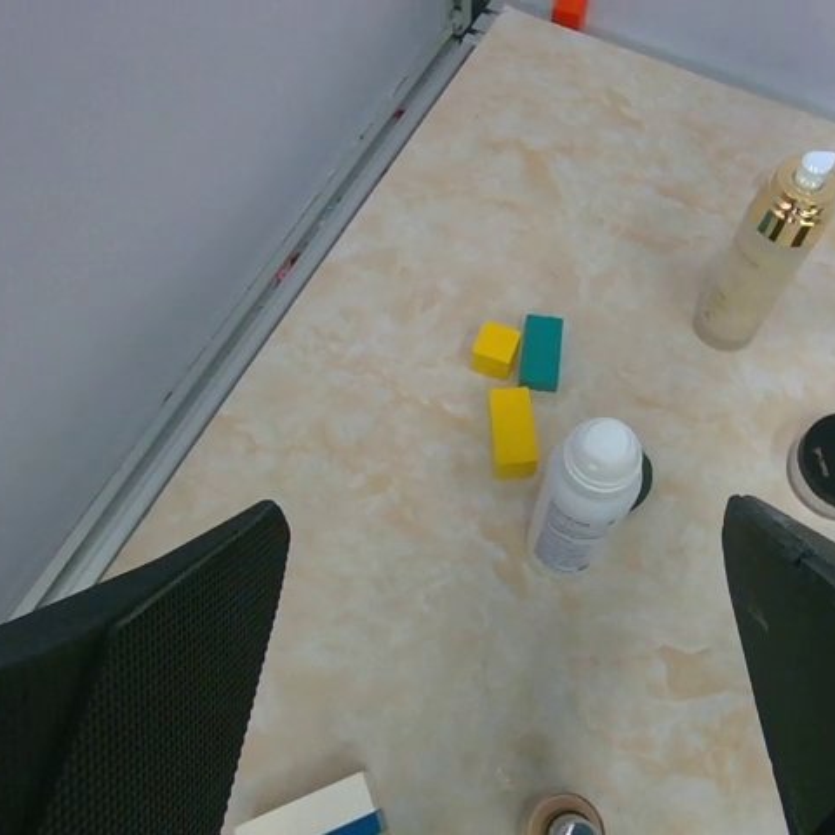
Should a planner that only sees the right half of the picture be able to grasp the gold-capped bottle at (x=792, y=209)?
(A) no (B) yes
B
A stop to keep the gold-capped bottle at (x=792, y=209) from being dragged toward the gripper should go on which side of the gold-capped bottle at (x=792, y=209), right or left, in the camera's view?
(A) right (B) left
B
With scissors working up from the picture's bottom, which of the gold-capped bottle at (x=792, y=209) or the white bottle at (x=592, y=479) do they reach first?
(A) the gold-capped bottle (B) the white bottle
B
